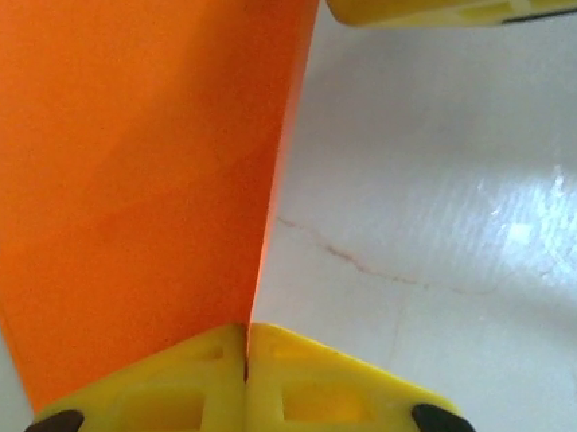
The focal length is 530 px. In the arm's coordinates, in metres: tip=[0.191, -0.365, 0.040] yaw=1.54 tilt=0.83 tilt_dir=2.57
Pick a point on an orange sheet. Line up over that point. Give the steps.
Orange sheet: pixel (113, 72)
Spot straight below the gripper: (191, 340)
Error right in the picture: about -0.021 m
Error up in the picture: about 0.057 m
Picture right, in the arm's axes = (cos(yaw), sin(yaw)) = (cos(1.54), sin(1.54)) = (0.031, 1.000)
Picture up, in the arm's axes = (-sin(yaw), cos(yaw)) = (-1.000, 0.031)
Move = error right * picture right + error up * picture up = -0.021 * (0.031, 1.000) + 0.057 * (-1.000, 0.031) = (-0.058, -0.019) m
Goal = tip + move = (0.191, -0.365) + (-0.058, -0.019) = (0.133, -0.384) m
Distance to move = sqrt((-0.058)^2 + (-0.019)^2) = 0.061 m
Lined up to begin with (within 0.02 m)? 0.061 >= 0.02, so no
